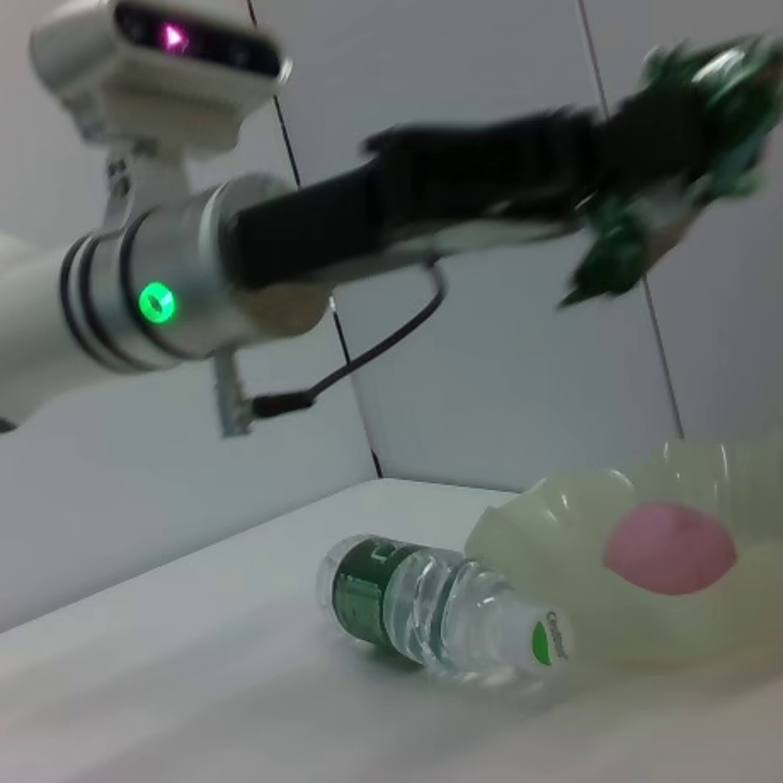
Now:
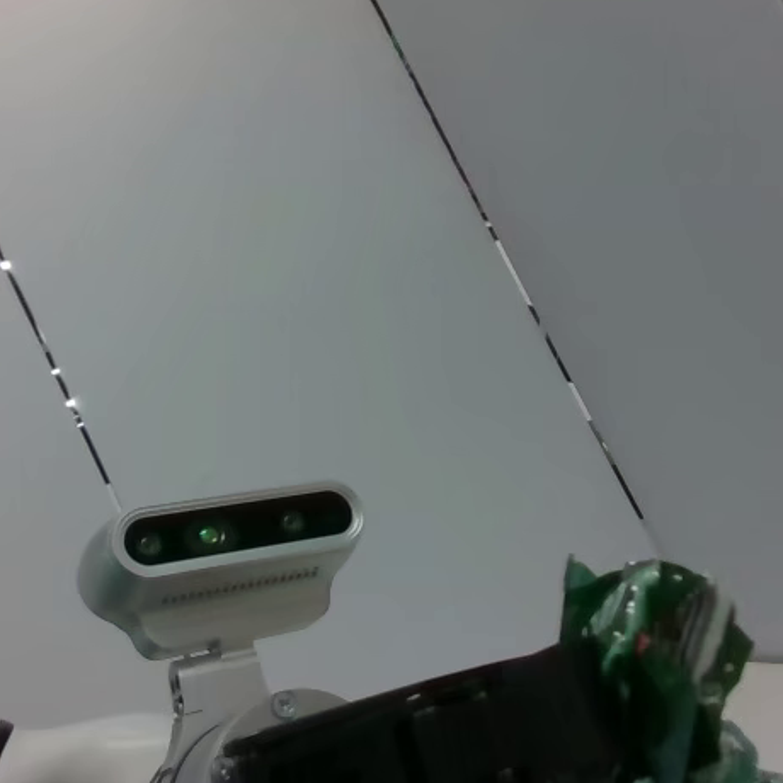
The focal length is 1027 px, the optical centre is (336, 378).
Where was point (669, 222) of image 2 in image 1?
[419, 75]
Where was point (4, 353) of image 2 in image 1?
out of view
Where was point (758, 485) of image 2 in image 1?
[442, 328]
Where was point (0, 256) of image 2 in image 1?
out of view
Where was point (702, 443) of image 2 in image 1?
[406, 285]
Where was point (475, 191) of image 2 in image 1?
[253, 6]
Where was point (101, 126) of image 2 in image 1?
out of view
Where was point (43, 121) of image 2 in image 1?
out of view
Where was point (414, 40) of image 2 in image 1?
out of view
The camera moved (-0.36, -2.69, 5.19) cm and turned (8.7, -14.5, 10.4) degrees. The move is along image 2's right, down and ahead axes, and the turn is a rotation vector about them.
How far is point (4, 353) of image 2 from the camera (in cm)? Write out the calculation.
Match in image 1: out of view, so can't triangulate
Depth ≈ 82.8 cm
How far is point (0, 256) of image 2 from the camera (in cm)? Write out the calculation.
Match in image 1: out of view, so can't triangulate
Depth ≈ 84.4 cm
